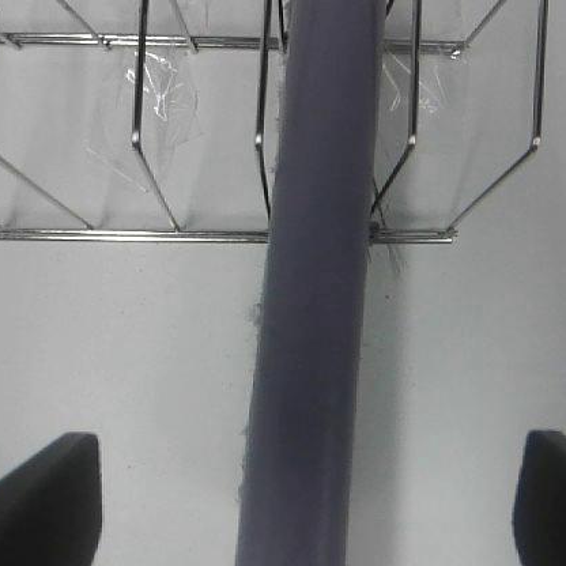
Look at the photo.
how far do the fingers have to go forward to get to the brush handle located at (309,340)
6.2 cm
